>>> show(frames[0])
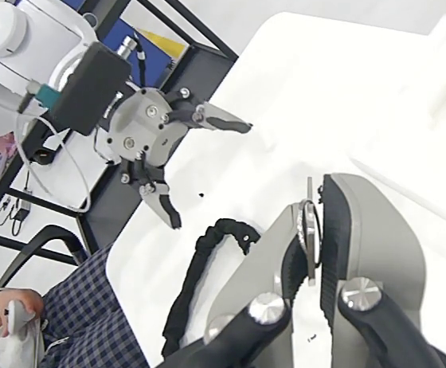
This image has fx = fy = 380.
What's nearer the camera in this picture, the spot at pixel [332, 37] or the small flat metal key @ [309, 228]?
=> small flat metal key @ [309, 228]
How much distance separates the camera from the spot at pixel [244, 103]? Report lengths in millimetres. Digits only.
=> 689
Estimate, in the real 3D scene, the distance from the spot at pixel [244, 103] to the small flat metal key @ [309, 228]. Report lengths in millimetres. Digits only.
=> 601
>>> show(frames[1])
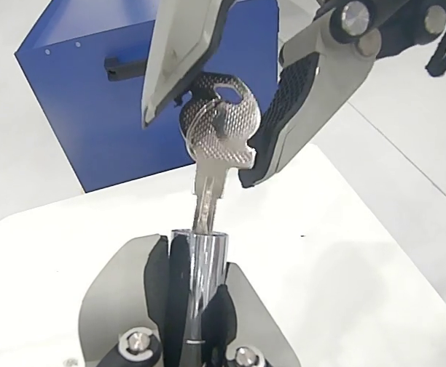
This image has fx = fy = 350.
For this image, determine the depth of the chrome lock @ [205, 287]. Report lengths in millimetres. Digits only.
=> 103
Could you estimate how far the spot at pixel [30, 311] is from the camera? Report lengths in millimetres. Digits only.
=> 435
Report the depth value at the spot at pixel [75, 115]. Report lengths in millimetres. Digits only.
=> 625
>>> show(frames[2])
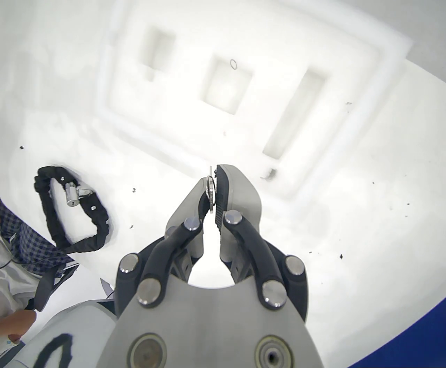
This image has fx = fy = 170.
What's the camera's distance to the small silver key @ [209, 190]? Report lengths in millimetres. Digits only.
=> 110
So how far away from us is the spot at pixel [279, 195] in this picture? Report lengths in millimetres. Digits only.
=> 197
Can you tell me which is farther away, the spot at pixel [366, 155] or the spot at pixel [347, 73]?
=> spot at pixel [366, 155]
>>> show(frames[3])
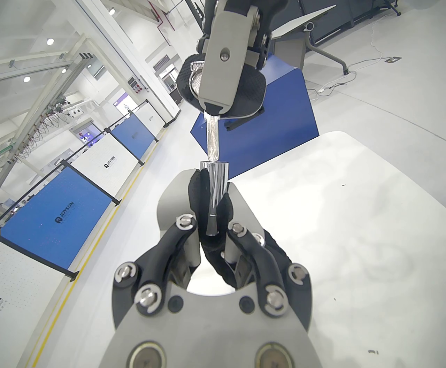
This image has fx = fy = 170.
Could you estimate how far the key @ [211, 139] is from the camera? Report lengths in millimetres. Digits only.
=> 113
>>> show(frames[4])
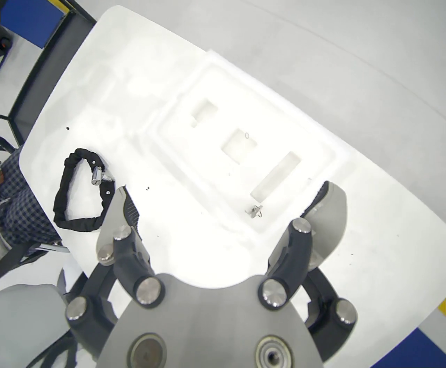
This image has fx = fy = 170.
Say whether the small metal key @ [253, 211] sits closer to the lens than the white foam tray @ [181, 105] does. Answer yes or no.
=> yes
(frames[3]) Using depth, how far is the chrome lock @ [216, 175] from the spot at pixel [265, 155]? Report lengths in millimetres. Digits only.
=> 577
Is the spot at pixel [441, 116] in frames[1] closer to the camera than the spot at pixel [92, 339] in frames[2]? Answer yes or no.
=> no
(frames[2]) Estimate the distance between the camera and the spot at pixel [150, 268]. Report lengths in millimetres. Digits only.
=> 67
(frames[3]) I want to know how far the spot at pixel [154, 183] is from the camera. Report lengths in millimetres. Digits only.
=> 2920
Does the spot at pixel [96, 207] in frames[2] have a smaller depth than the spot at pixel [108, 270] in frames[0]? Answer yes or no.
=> yes
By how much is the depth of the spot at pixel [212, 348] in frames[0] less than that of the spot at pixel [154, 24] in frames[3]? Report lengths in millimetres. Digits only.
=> 5028
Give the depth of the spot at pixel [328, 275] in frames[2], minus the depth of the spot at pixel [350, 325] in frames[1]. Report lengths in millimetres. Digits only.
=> -133
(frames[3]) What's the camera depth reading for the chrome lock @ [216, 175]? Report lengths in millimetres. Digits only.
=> 112
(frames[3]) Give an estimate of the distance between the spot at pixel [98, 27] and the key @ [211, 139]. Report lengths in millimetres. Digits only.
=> 6044
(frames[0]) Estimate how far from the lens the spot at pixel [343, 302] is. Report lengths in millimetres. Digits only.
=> 83
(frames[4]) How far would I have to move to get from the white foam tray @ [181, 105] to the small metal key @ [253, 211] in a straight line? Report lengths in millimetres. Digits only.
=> 241
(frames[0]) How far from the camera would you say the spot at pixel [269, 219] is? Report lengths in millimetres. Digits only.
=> 532
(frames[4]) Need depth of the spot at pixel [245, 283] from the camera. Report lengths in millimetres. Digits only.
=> 61
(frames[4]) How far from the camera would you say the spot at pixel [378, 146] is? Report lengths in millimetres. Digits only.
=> 724
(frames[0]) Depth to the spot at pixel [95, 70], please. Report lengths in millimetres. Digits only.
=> 322
